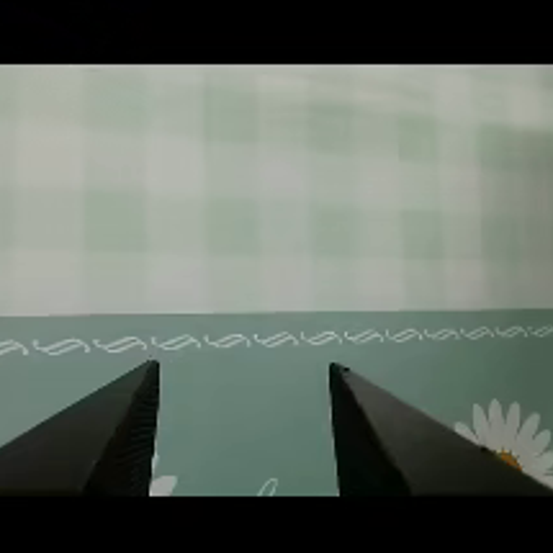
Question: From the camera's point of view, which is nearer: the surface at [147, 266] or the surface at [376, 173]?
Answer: The surface at [147, 266].

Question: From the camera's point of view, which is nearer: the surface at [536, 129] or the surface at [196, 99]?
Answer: The surface at [196, 99].

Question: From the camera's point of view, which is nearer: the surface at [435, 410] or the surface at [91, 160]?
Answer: The surface at [91, 160].

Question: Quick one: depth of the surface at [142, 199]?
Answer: Roughly 38.2 centimetres.

